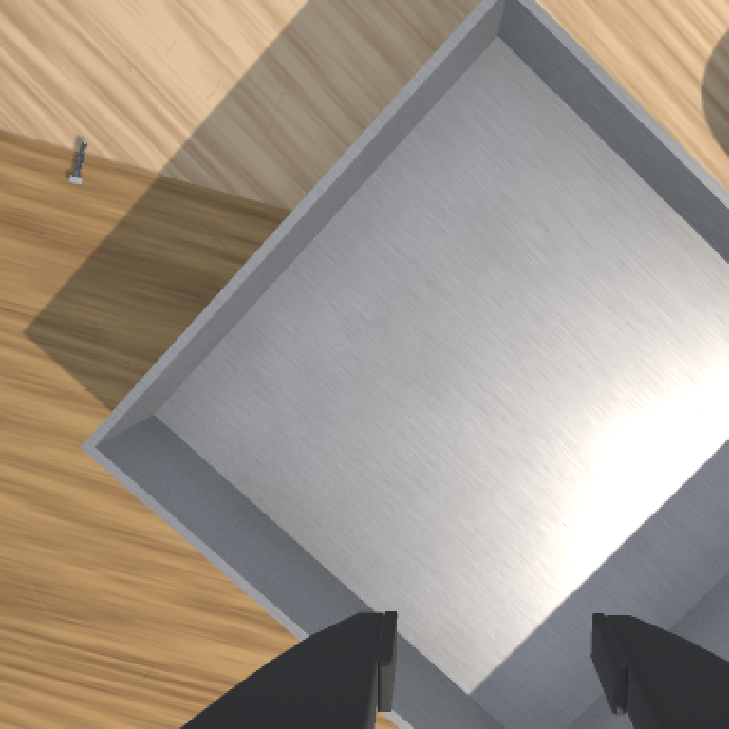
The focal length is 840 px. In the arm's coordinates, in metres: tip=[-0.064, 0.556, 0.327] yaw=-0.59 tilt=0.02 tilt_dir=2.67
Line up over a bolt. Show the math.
Bolt: at (78, 166)
Going straight down, the gripper lands at: (463, 358)
Gap right in the image ≈ -0.210 m
Gap up in the image ≈ 0.101 m
Image right, in the arm's axes = (cos(yaw), sin(yaw)) = (cos(-0.59), sin(-0.59)) = (0.831, -0.556)
Image up, in the arm's axes = (-sin(yaw), cos(yaw)) = (0.556, 0.831)
Move = gap right * image right + gap up * image up = -0.210 * (0.831, -0.556) + 0.101 * (0.556, 0.831) = (-0.118, 0.201) m
New position = tip + move = (-0.064, 0.556) + (-0.118, 0.201) = (-0.182, 0.757) m
Distance to move = sqrt((-0.118)^2 + 0.201^2) = 0.233 m
Lined up before moving (within 0.02 m)? 0.233 >= 0.02, so no
